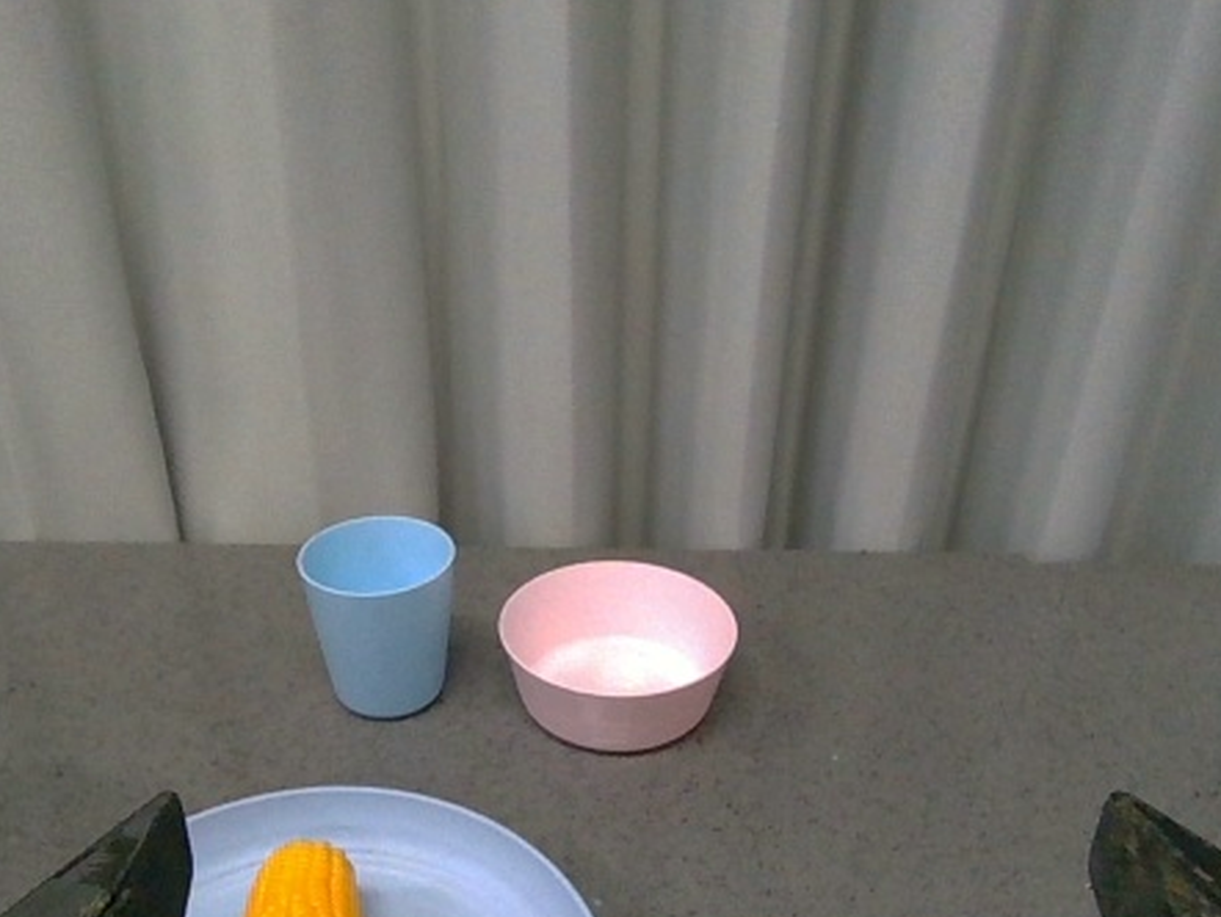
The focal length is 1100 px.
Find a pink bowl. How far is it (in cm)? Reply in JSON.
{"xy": [617, 644], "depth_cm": 61.2}
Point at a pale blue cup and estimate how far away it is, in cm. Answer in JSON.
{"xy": [390, 644], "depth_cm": 53.3}
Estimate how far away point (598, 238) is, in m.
0.627
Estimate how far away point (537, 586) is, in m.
0.601
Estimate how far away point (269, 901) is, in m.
0.397
